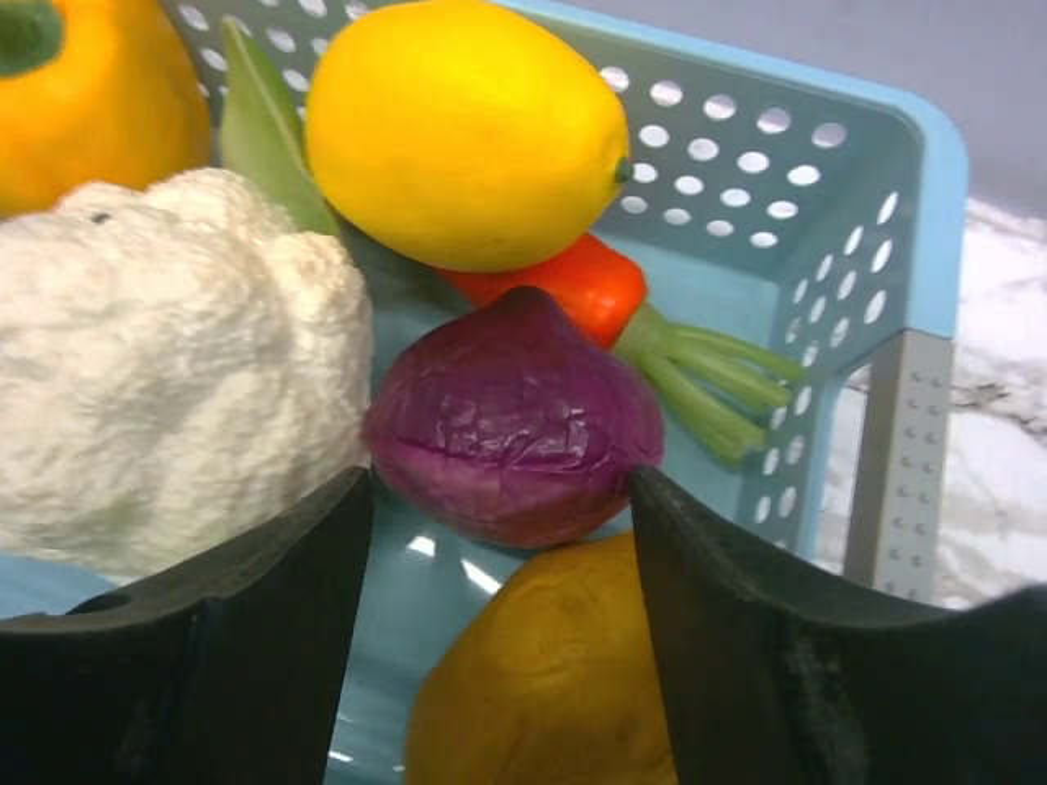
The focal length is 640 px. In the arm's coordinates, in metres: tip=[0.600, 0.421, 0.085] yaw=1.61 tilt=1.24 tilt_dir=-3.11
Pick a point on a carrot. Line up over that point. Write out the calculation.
Carrot: pixel (565, 287)
Spot straight below the gripper: (501, 480)
Gap right in the picture ≈ 0.017 m
Gap up in the picture ≈ 0.060 m
Picture right, in the arm's axes = (cos(yaw), sin(yaw)) = (cos(1.61), sin(1.61)) = (-0.039, 0.999)
Picture up, in the arm's axes = (-sin(yaw), cos(yaw)) = (-0.999, -0.039)
Move = gap right · picture right + gap up · picture up = 0.017 · (-0.039, 0.999) + 0.060 · (-0.999, -0.039) = (-0.061, 0.015) m
Target = tip + move = (0.600, 0.421) + (-0.061, 0.015) = (0.539, 0.436) m
Length of the move = √((-0.061)² + 0.015²) = 0.063 m
Already lined up (within 0.02 m)? 0.063 ≥ 0.02, so no
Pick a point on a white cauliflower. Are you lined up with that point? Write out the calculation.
White cauliflower: pixel (164, 360)
Spot straight below the gripper: (501, 480)
Gap right in the picture ≈ -0.071 m
Gap up in the picture ≈ 0.021 m
Picture right, in the arm's axes = (cos(yaw), sin(yaw)) = (cos(1.61), sin(1.61)) = (-0.039, 0.999)
Picture up, in the arm's axes = (-sin(yaw), cos(yaw)) = (-0.999, -0.039)
Move = gap right · picture right + gap up · picture up = -0.071 · (-0.039, 0.999) + 0.021 · (-0.999, -0.039) = (-0.018, -0.072) m
Target = tip + move = (0.600, 0.421) + (-0.018, -0.072) = (0.582, 0.349) m
Length of the move = √((-0.018)² + (-0.072)²) = 0.074 m
Lined up (within 0.02 m)? 0.074 ≥ 0.02, so no
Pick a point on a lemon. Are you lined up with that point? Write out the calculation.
Lemon: pixel (467, 131)
Spot straight below the gripper: (501, 480)
Gap right in the picture ≈ -0.006 m
Gap up in the picture ≈ 0.065 m
Picture right, in the arm's axes = (cos(yaw), sin(yaw)) = (cos(1.61), sin(1.61)) = (-0.039, 0.999)
Picture up, in the arm's axes = (-sin(yaw), cos(yaw)) = (-0.999, -0.039)
Move = gap right · picture right + gap up · picture up = -0.006 · (-0.039, 0.999) + 0.065 · (-0.999, -0.039) = (-0.065, -0.009) m
Target = tip + move = (0.600, 0.421) + (-0.065, -0.009) = (0.535, 0.412) m
Length of the move = √((-0.065)² + (-0.009)²) = 0.066 m
Lined up (within 0.02 m)? 0.066 ≥ 0.02, so no
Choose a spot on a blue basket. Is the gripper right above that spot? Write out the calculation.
Blue basket: pixel (818, 180)
Spot straight below the gripper: (501, 480)
Gap right in the picture ≈ 0.090 m
Gap up in the picture ≈ 0.088 m
Picture right, in the arm's axes = (cos(yaw), sin(yaw)) = (cos(1.61), sin(1.61)) = (-0.039, 0.999)
Picture up, in the arm's axes = (-sin(yaw), cos(yaw)) = (-0.999, -0.039)
Move = gap right · picture right + gap up · picture up = 0.090 · (-0.039, 0.999) + 0.088 · (-0.999, -0.039) = (-0.091, 0.086) m
Target = tip + move = (0.600, 0.421) + (-0.091, 0.086) = (0.509, 0.507) m
Length of the move = √((-0.091)² + 0.086²) = 0.125 m
Lined up (within 0.02 m)? 0.125 ≥ 0.02, so no
